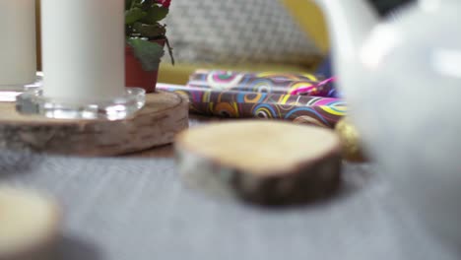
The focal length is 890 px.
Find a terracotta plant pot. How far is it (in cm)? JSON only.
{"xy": [138, 72], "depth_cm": 96.4}
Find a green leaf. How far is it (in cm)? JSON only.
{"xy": [147, 53], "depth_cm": 90.6}
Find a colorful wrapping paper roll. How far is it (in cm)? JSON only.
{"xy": [263, 105], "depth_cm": 95.2}
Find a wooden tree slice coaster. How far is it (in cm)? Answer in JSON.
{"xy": [260, 162], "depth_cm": 56.3}
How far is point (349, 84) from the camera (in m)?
0.570
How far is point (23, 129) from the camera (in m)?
0.740
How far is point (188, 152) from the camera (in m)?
0.570
